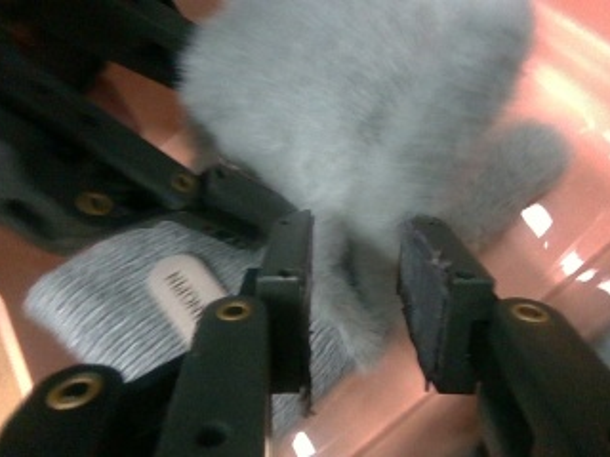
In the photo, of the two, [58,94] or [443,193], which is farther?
[443,193]

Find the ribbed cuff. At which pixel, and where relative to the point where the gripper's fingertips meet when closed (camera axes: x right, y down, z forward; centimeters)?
[103,294], offset (-7.9, 1.6, 2.8)

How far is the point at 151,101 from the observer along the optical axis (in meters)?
0.180

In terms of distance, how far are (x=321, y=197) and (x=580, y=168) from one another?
108mm

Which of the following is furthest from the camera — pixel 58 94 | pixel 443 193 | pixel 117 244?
pixel 117 244

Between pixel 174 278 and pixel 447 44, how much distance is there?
115mm

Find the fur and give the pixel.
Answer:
(361, 105)

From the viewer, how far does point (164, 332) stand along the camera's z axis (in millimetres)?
138

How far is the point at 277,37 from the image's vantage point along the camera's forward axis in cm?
12.4

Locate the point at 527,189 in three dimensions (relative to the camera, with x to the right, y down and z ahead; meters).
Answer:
(0.073, -0.013, 0.134)

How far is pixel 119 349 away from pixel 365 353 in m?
0.080

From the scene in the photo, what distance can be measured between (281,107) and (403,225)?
0.174 feet

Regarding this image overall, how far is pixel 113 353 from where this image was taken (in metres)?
0.134

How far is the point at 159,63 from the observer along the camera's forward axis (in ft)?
0.422

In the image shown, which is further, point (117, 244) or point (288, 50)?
point (117, 244)

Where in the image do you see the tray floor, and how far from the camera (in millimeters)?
(599,122), 161 millimeters

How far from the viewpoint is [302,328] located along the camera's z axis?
2.91 inches

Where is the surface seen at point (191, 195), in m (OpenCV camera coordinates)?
(-0.030, -0.009, 0.112)

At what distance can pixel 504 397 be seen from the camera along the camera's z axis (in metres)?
0.063

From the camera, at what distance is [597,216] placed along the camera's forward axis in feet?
0.499
